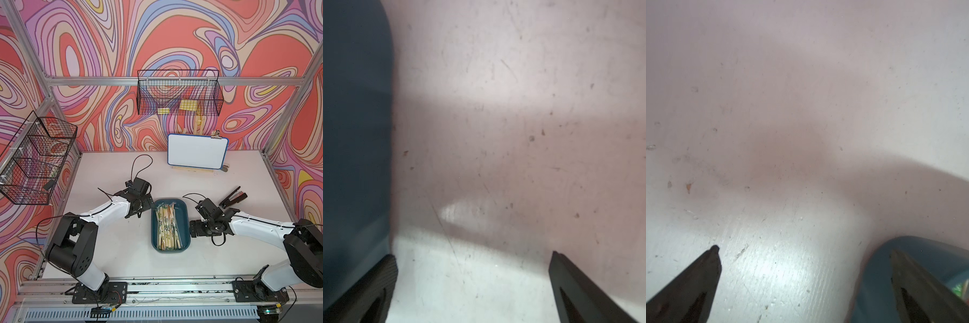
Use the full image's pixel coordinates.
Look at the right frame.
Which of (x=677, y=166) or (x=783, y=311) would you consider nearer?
(x=677, y=166)

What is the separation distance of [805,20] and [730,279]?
0.617ft

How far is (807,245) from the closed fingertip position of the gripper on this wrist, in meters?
0.049

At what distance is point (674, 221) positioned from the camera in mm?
122

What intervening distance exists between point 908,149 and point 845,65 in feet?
0.275

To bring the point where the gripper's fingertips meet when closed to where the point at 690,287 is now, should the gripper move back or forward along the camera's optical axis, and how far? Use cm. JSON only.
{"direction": "back", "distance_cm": 1.9}

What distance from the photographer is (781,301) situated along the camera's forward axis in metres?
0.141

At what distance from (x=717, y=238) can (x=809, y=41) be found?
152 mm

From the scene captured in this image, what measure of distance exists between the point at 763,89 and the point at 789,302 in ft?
0.504

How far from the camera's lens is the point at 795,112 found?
0.443ft

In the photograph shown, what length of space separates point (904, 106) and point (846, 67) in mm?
59

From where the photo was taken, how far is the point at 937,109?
0.528 feet

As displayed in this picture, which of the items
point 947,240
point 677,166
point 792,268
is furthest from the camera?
point 947,240

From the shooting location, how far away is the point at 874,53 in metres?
0.147

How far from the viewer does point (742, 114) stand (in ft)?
0.418

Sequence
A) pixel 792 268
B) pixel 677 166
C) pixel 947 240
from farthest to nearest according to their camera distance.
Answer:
1. pixel 947 240
2. pixel 792 268
3. pixel 677 166

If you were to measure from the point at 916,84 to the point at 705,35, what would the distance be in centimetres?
16.8

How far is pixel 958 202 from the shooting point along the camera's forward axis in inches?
6.67

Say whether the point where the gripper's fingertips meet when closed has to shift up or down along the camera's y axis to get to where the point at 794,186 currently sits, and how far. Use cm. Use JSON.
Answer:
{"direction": "up", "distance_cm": 3.2}

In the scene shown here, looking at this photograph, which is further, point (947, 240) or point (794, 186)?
point (947, 240)

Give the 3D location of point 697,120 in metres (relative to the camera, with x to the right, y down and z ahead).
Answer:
(-0.076, -0.026, 0.122)

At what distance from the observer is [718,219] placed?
128mm

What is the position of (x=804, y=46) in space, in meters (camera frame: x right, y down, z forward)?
(-0.003, -0.081, 0.134)

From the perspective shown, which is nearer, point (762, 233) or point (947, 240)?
point (762, 233)

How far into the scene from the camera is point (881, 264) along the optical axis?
0.146 m

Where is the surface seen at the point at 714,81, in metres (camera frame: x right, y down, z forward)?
(-0.065, -0.052, 0.123)

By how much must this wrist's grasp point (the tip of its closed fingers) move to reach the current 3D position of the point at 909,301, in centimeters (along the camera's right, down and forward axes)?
(4.9, 1.0, -1.3)
